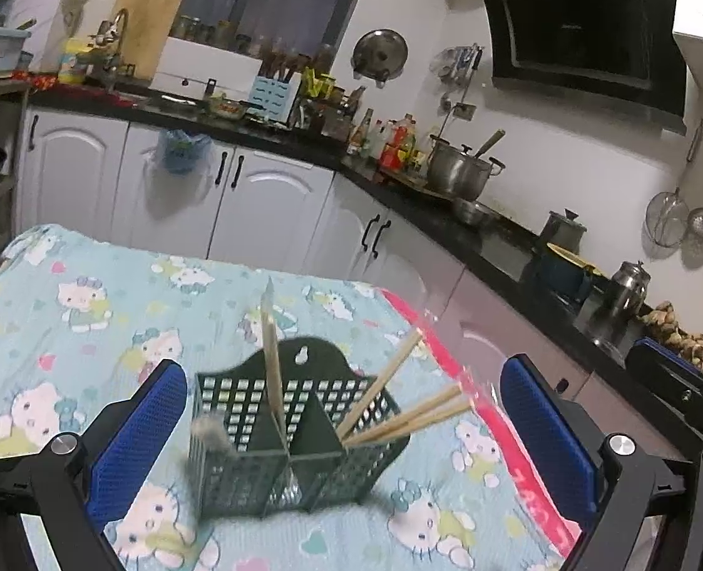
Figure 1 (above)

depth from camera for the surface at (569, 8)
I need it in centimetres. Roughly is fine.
88
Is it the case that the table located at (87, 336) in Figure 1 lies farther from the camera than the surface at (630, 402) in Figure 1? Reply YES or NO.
NO.
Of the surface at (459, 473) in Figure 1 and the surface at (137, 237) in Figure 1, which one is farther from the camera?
surface at (137, 237) in Figure 1
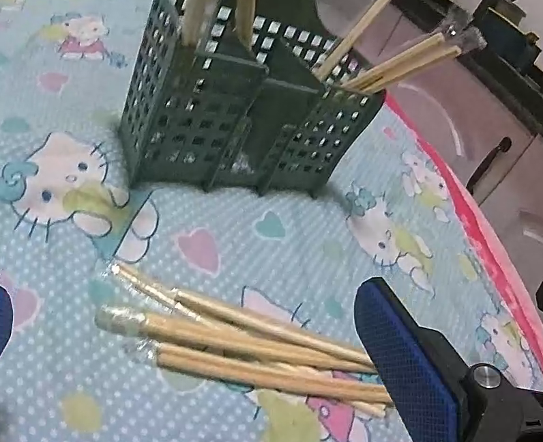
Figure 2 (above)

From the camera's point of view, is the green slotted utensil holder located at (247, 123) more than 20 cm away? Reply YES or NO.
YES.
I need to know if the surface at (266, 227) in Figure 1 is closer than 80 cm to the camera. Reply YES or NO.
NO.
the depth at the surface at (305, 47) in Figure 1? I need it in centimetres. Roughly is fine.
175
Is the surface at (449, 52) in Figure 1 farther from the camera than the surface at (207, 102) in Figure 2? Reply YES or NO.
YES.
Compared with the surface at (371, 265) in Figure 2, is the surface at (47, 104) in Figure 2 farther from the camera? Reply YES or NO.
NO.
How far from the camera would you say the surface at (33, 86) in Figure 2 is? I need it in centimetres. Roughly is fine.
29
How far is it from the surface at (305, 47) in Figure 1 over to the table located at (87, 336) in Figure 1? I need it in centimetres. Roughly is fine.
189
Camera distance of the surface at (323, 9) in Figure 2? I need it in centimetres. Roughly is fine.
98
